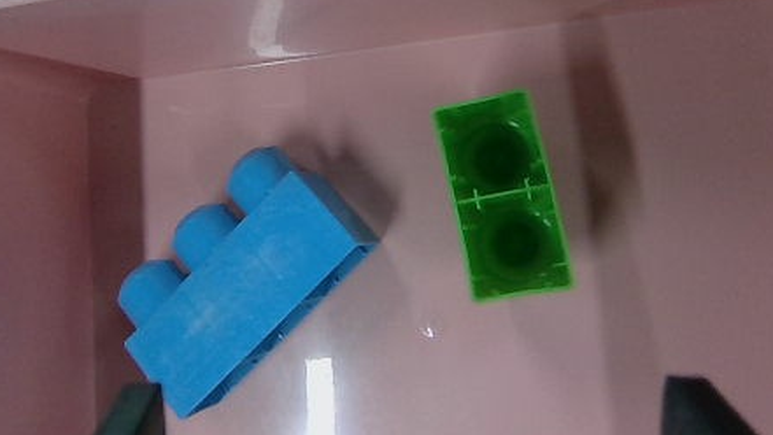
**Question:** Does nudging the blue block at x=262, y=269 on its right side, as the camera sees it, move it closer or farther, relative to the green block at x=498, y=174?
**Answer:** Farther.

**Question:** Trimming a strip off just one side edge, which side, left or right, would you crop to cut out the green block at x=498, y=174 but keep the blue block at x=262, y=269?
**Answer:** Right.

**Question:** A curtain is lowered over the photo from its top edge. Which of the blue block at x=262, y=269 or the green block at x=498, y=174 gets covered first?
**Answer:** The green block.

